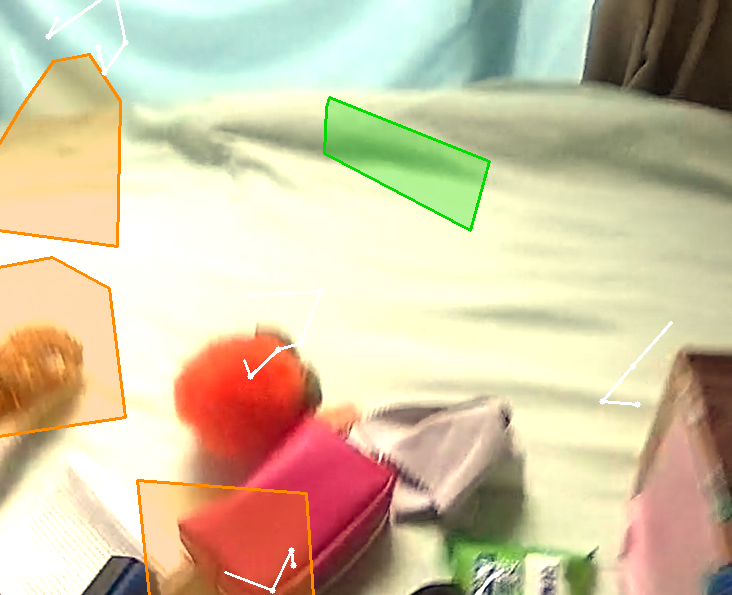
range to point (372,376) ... 42 cm
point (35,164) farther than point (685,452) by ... 45 cm
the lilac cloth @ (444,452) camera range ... 34 cm
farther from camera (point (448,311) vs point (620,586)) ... point (448,311)
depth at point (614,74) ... 77 cm
